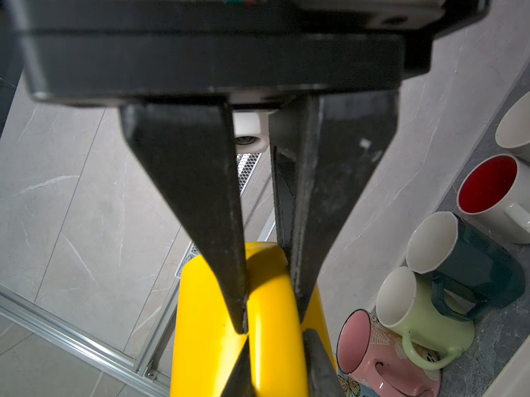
(1) To line the white mug located at (x=508, y=196) up horizontally with the pale green mug located at (x=408, y=314) in the image, which way should it not slide, right or left?
Solution: right
(2) If you index the photo as a matrix with rows counted from the top, does the white mug located at (x=508, y=196) sit in a later row than the dark teal mug located at (x=465, y=264)?
Solution: no
(3) After giving the photo a quarter turn to the left, is the gripper below or above the white mug located at (x=508, y=196)?
Solution: below
